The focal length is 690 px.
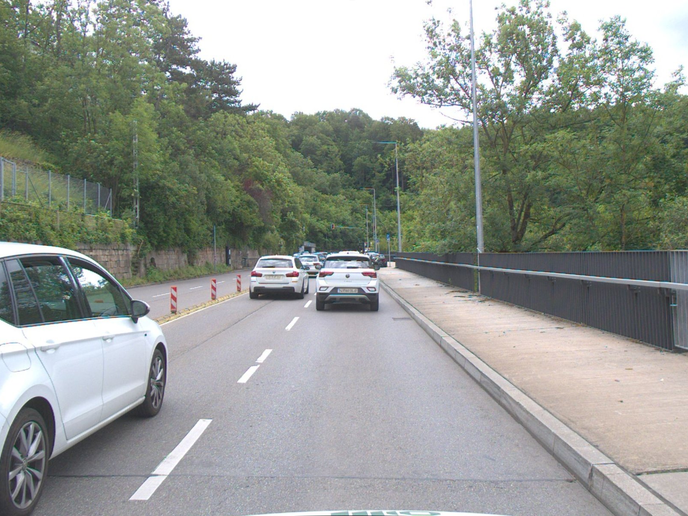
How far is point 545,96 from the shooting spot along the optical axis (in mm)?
23646

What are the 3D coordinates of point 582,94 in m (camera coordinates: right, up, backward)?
(8.33, 5.43, -24.10)

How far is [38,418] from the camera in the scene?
13.4 feet

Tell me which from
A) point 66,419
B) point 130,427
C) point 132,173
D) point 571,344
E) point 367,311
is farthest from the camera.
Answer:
point 132,173

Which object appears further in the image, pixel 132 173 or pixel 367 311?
pixel 132 173

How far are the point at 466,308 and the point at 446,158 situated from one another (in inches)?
582

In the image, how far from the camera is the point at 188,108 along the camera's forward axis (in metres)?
53.6

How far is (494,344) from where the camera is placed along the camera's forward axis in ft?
35.8

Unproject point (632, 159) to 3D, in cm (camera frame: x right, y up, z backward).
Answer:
(1021, 332, -2444)

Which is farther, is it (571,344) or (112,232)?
(112,232)

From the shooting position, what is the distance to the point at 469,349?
35.1ft

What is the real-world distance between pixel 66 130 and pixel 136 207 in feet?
34.0

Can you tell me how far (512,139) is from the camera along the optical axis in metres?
27.2

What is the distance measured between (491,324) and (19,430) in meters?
11.0

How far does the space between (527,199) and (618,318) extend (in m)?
16.0

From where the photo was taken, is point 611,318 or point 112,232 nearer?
point 611,318

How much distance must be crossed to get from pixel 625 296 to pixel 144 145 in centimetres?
3303

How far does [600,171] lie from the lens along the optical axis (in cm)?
2196

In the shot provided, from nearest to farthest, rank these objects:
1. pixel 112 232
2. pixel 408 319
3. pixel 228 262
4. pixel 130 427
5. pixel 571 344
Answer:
pixel 130 427, pixel 571 344, pixel 408 319, pixel 112 232, pixel 228 262

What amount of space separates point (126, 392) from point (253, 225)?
62.6 m

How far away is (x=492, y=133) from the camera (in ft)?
96.0

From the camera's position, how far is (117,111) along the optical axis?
1729 inches

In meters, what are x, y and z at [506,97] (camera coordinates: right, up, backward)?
(5.68, 5.34, -24.25)
